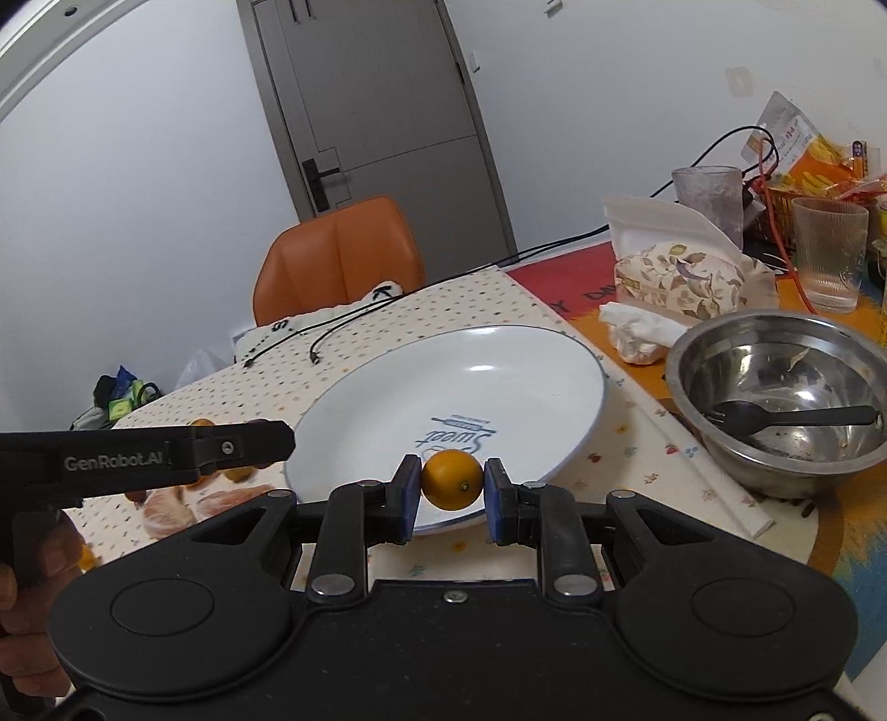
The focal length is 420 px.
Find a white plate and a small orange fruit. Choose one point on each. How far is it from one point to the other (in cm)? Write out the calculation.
White plate: at (515, 394), depth ~ 29.5 cm
Small orange fruit: at (450, 474), depth ~ 12.8 cm
Difference across the image ~ 4.7 cm
Depth difference = 29.5 - 12.8 = 16.7 cm
Straight-line distance = sqrt(difference across the image**2 + depth difference**2) = sqrt(4.7**2 + 16.7**2) = 17.3 cm
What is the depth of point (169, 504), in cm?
27.3
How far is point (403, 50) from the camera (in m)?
1.421
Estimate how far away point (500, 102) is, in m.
1.383
